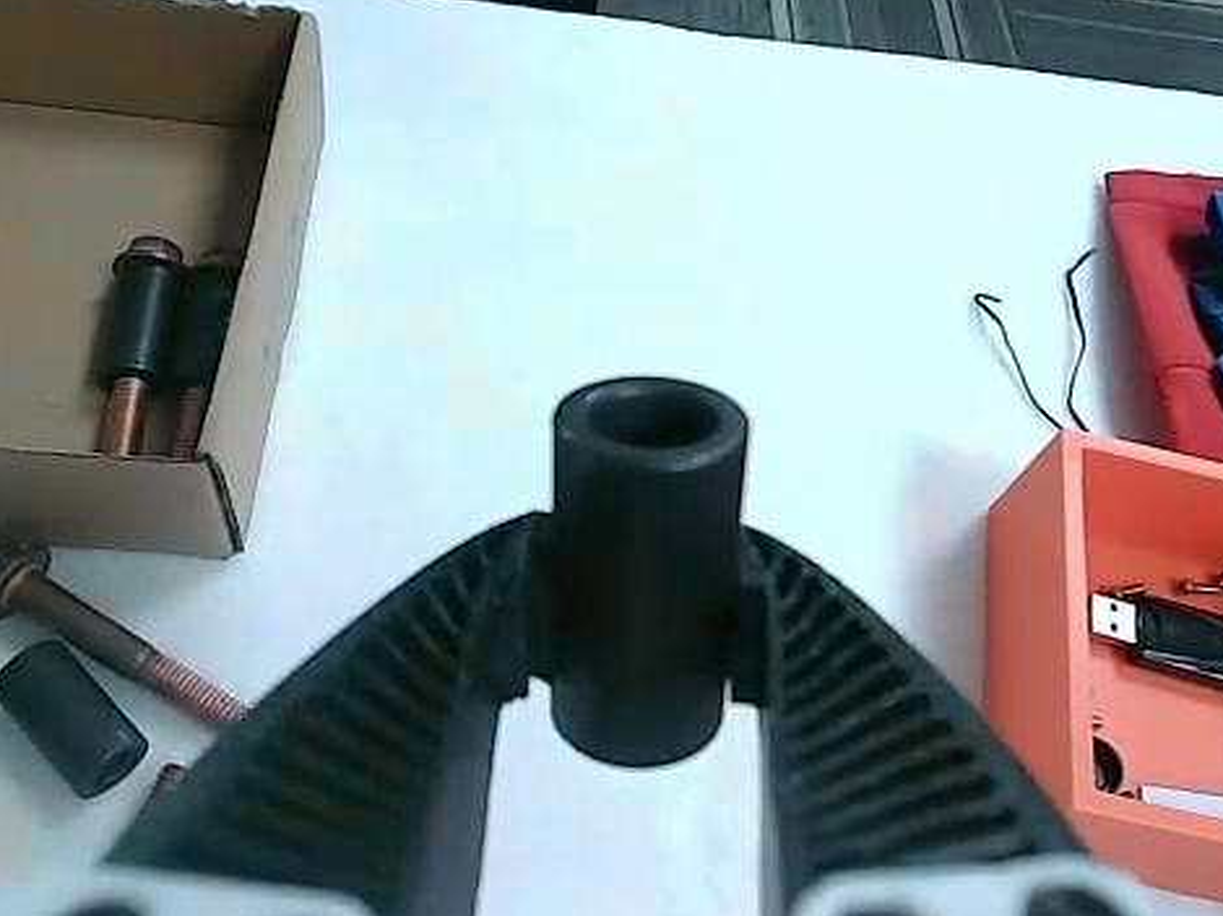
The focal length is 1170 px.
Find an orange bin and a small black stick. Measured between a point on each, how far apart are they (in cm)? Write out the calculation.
Orange bin: at (1047, 649), depth ≈ 28.5 cm
Small black stick: at (1190, 644), depth ≈ 32.1 cm
Gap across the image ≈ 5.1 cm
Depth gap = 32.1 - 28.5 = 3.6 cm
Total distance = √(gap across the image² + depth gap²) = √(5.1² + 3.6²) = 6.2 cm
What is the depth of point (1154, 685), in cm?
32.3
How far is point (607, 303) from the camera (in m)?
0.364
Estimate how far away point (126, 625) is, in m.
0.288
